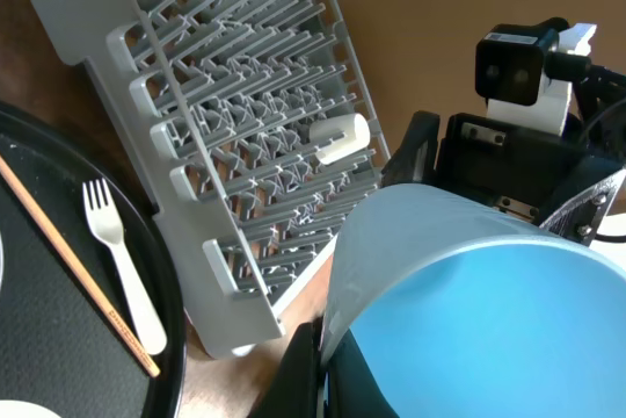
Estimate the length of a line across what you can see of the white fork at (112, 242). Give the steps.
Real size ≈ 16.0 cm
Edge pixels: (89, 182), (155, 353)
Apparent size = √((155 - 89)² + (353 - 182)²) = 183 px
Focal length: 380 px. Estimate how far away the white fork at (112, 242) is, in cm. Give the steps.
Distance from the camera = focal length · real size / apparent size = 380 · 16.0 / 183 = 33.2 cm
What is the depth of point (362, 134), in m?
0.626
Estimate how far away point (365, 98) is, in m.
0.726
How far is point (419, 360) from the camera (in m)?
0.134
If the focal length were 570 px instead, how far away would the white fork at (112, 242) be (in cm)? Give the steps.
Distance from the camera = focal length · real size / apparent size = 570 · 16.0 / 183 = 49.8 cm
